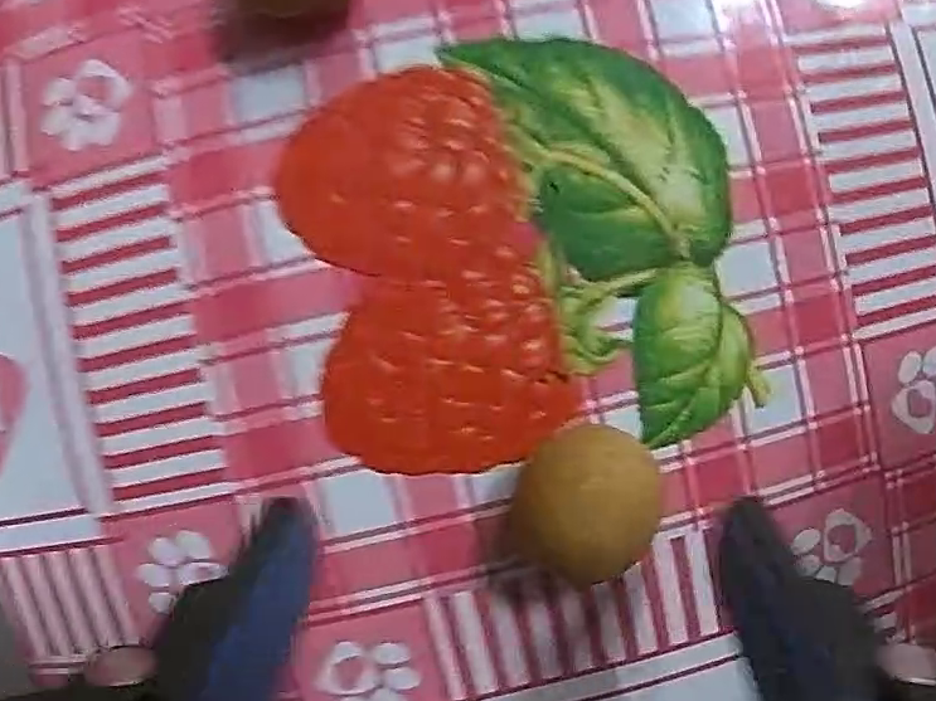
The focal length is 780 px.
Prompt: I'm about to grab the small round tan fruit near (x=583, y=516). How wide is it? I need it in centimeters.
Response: 2.4 cm

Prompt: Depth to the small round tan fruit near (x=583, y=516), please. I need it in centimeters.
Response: 12.1 cm

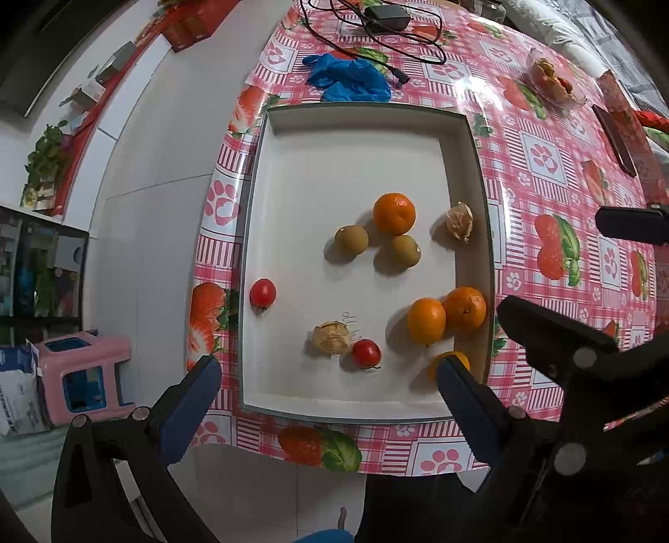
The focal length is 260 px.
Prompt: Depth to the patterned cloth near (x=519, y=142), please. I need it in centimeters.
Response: 21.5 cm

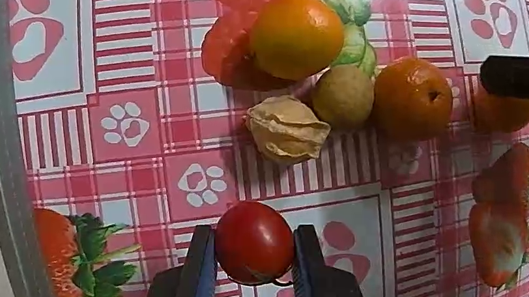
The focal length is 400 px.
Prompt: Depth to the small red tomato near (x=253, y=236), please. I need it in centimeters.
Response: 11.3 cm

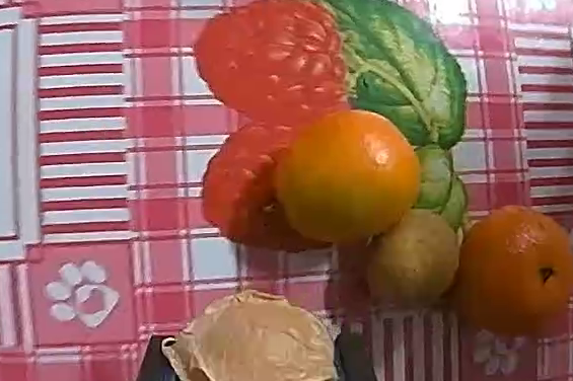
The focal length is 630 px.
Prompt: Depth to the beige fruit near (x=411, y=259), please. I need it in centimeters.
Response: 16.1 cm

